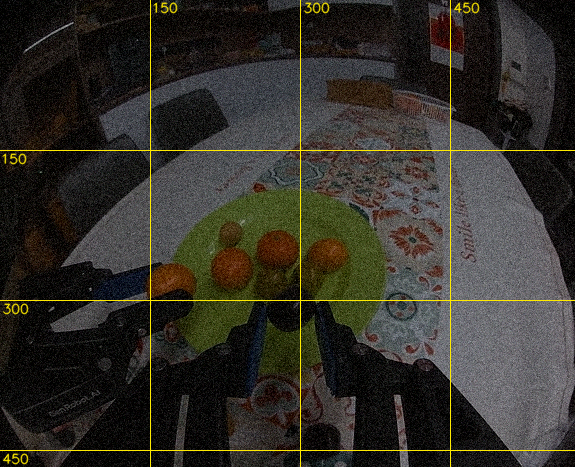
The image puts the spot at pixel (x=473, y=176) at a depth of 33 centimetres.
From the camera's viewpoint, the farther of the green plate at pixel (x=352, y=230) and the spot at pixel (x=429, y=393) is the green plate at pixel (x=352, y=230).
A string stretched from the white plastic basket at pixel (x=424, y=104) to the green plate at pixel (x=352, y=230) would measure 71 centimetres.
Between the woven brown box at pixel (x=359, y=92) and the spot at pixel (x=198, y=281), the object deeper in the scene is the woven brown box at pixel (x=359, y=92).
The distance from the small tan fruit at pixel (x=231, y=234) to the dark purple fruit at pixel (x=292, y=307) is 15 centimetres.
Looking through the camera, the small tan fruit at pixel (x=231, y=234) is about 24 centimetres away.
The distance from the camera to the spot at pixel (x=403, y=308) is 18 centimetres.
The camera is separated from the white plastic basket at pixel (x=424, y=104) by 55 centimetres.
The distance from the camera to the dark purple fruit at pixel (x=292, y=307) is 11 centimetres.
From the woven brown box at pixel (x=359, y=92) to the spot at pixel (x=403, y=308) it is 83 centimetres.
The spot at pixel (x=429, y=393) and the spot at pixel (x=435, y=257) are 21 centimetres apart.
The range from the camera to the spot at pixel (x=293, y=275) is 19 centimetres.
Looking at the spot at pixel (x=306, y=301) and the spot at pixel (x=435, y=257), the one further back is the spot at pixel (x=435, y=257).
